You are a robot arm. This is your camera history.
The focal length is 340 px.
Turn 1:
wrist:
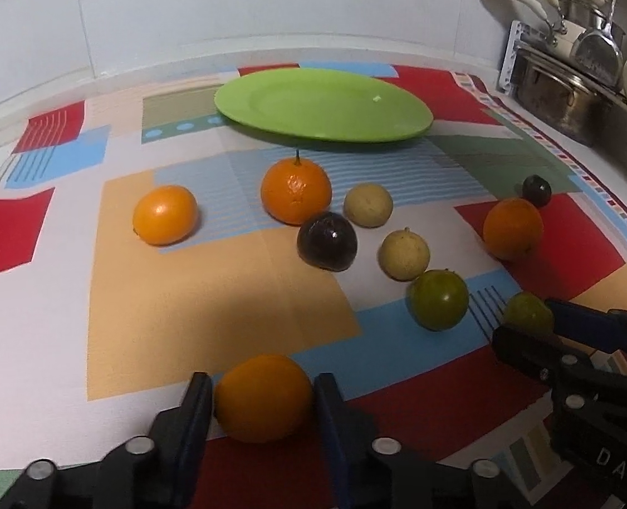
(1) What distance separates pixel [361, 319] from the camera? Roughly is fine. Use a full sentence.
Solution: Seen from the camera, pixel [361, 319] lies at a depth of 156 millimetres.
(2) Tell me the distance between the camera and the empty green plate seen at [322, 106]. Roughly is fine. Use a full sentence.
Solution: The empty green plate seen at [322, 106] is at a depth of 336 millimetres.
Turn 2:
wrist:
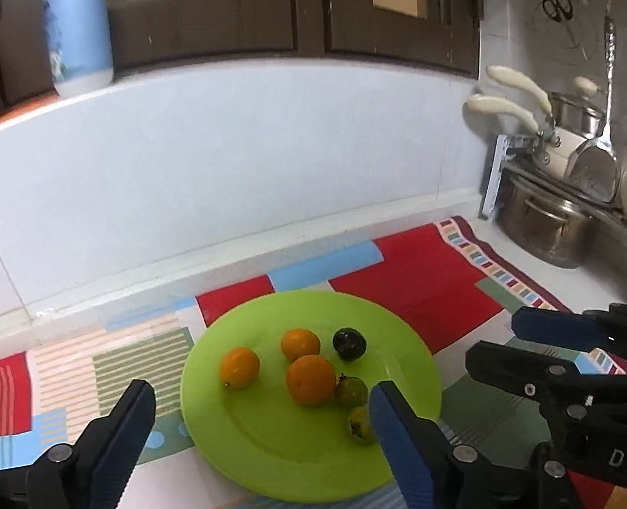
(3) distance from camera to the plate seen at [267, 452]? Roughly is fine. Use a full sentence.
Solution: Measured from the camera, the plate seen at [267, 452] is 215 millimetres away.
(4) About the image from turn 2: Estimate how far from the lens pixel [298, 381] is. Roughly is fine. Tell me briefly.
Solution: Along the camera's viewing axis, pixel [298, 381] is 249 millimetres out.
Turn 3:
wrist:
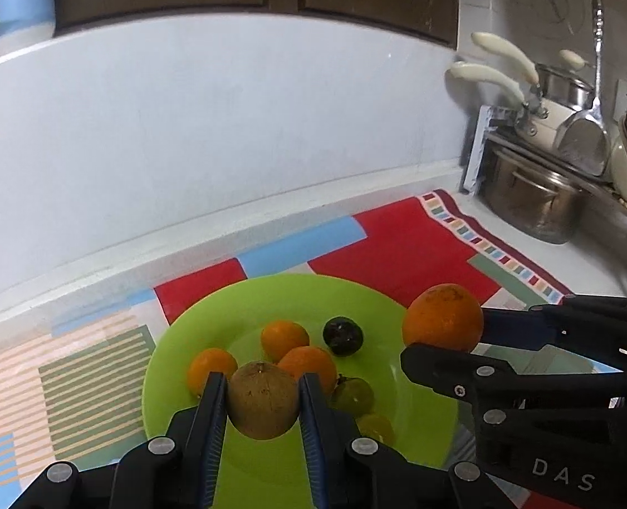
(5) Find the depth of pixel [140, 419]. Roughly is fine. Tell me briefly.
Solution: The camera sees pixel [140, 419] at a depth of 191 millimetres.
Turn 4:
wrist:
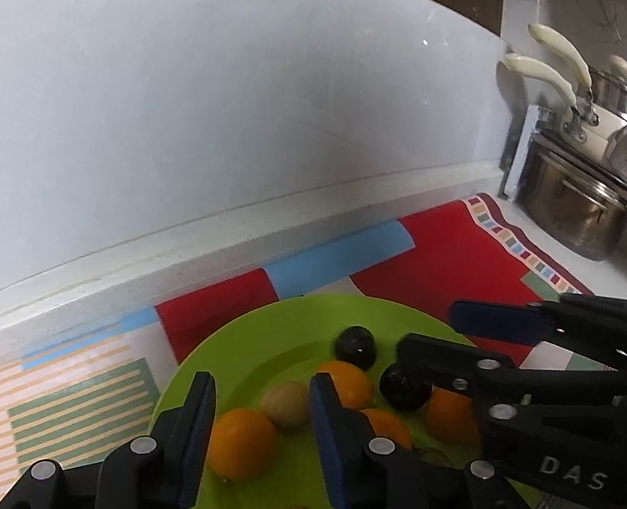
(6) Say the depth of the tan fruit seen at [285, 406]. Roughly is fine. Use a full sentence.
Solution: The camera is separated from the tan fruit seen at [285, 406] by 158 millimetres.
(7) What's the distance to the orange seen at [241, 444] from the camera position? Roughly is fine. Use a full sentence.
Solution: The distance between the lens and the orange seen at [241, 444] is 133 millimetres.
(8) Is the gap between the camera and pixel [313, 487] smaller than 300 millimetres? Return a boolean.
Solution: true
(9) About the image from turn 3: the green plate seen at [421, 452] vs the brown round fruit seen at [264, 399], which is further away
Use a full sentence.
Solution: Of the green plate seen at [421, 452] and the brown round fruit seen at [264, 399], the one with the larger depth is the green plate.
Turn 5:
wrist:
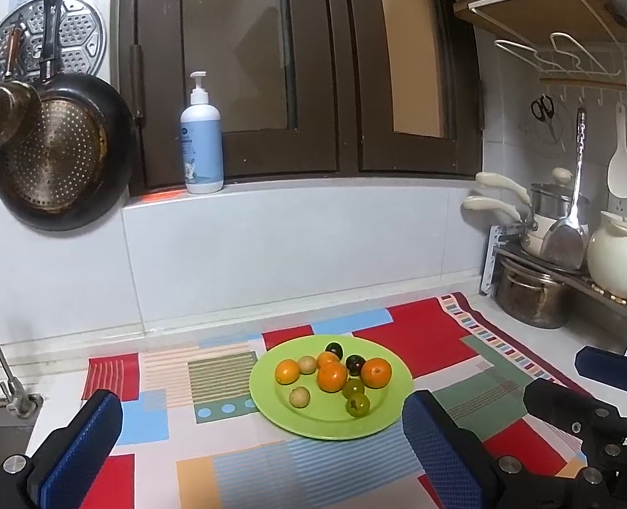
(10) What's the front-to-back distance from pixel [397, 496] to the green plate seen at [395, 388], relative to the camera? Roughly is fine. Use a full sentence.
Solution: With pixel [397, 496] set to zero depth, the green plate seen at [395, 388] sits at 147 millimetres.
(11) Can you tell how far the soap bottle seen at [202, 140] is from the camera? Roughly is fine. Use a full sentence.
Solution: In this image, the depth of the soap bottle seen at [202, 140] is roughly 447 millimetres.
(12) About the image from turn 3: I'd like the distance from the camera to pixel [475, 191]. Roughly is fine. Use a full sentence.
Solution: Judging by eye, pixel [475, 191] is 559 millimetres from the camera.
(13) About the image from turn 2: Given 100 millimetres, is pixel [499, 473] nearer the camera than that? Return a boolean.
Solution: true
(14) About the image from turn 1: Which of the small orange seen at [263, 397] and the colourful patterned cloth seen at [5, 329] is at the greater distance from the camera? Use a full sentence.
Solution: Comparing how far the small orange seen at [263, 397] and the colourful patterned cloth seen at [5, 329] are from the camera, the farther is the colourful patterned cloth.
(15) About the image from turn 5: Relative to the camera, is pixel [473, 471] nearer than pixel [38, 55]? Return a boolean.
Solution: true
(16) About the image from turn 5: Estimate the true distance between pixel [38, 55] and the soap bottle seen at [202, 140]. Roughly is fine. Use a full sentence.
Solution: The distance separating pixel [38, 55] and the soap bottle seen at [202, 140] is roughly 282 millimetres.
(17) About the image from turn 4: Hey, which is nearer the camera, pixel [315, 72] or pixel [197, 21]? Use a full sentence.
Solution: Of pixel [315, 72] and pixel [197, 21], nearest the camera position is pixel [197, 21].
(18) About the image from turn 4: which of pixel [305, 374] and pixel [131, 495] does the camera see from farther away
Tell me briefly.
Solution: For pixel [305, 374] versus pixel [131, 495], the deeper object is pixel [305, 374].
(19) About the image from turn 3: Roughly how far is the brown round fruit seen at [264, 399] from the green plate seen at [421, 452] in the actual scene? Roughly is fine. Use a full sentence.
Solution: As the crow flies, the brown round fruit seen at [264, 399] to the green plate seen at [421, 452] is 143 millimetres.
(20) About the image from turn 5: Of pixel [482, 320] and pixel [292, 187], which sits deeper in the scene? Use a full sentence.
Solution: Measured from the camera, the farther of pixel [482, 320] and pixel [292, 187] is pixel [482, 320].
